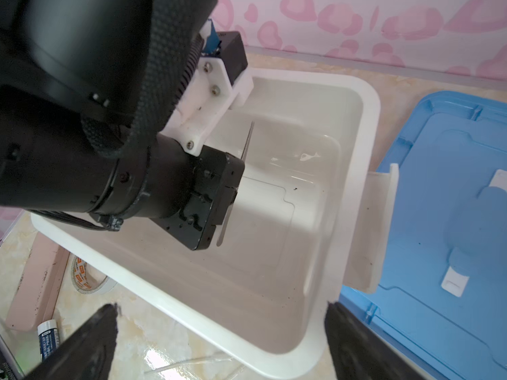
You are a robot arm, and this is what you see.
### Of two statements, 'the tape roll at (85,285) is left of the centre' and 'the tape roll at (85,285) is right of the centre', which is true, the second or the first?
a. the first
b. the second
a.

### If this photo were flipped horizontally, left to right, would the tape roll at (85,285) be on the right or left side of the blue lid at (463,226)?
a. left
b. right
b.

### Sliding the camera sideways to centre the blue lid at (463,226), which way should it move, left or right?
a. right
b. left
a.

